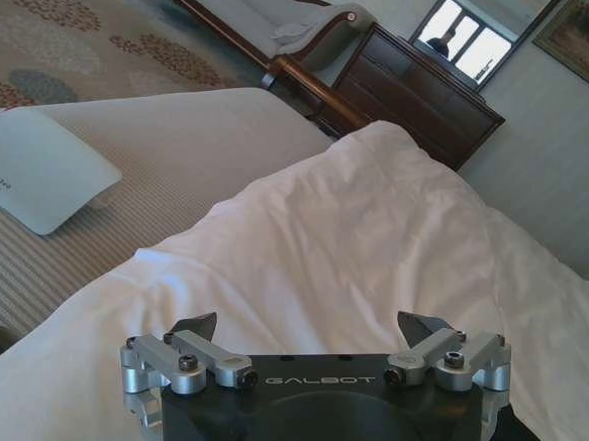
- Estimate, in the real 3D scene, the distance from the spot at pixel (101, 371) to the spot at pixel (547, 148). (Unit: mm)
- 3513 millimetres
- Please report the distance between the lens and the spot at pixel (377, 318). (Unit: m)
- 0.513 metres
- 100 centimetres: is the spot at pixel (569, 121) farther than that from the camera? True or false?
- True
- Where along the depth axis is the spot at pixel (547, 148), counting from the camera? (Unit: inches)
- 119.8 inches
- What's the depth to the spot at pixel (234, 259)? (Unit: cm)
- 38.9 centimetres
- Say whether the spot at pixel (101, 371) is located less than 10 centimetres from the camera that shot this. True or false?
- False
